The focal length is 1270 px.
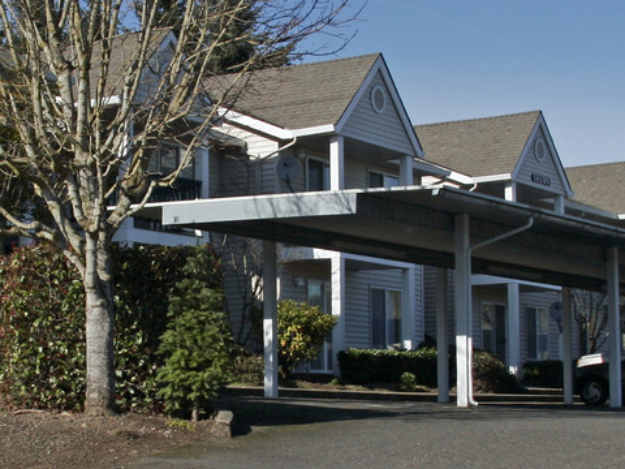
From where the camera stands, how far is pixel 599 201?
5241 cm

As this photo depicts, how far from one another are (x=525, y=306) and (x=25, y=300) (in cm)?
3504

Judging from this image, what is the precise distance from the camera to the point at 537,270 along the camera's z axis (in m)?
27.2

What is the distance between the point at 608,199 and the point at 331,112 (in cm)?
2182

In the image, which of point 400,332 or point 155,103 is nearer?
point 155,103

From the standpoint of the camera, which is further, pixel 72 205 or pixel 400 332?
pixel 400 332

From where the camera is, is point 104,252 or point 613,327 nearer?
point 104,252

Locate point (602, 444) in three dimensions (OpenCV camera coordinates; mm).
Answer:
(3150, 2311, 14238)

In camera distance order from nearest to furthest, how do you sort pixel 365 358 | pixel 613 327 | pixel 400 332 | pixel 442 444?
pixel 442 444, pixel 613 327, pixel 365 358, pixel 400 332

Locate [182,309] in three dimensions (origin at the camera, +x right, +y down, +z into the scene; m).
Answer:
(-1.51, 0.87, 14.70)

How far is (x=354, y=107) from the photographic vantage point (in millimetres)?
34551

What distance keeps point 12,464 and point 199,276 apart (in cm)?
331

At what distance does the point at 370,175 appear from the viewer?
38.9m

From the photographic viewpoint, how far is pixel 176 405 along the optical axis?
14645 millimetres

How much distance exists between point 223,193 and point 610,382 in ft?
39.8

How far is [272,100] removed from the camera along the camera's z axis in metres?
35.3

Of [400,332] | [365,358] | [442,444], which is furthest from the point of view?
[400,332]

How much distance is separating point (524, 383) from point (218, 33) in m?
28.1

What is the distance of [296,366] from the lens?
32534mm

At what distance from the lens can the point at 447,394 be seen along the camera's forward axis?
919 inches

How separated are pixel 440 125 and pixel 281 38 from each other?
32.8 m

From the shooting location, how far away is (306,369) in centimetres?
3444

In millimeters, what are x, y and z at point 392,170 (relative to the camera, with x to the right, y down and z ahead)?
(2397, -1949, 39289)
